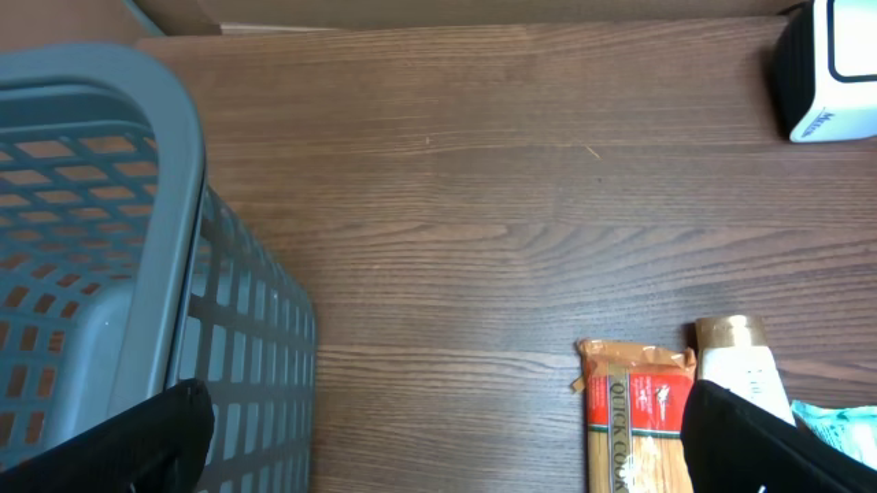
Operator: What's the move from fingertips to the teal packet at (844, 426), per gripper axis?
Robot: Roughly 30.5cm to the right, 19.5cm down and 16.9cm forward.
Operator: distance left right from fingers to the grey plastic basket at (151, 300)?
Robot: It comes to 9.6cm to the left.
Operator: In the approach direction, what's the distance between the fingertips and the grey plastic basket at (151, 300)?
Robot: 5.4cm ahead.
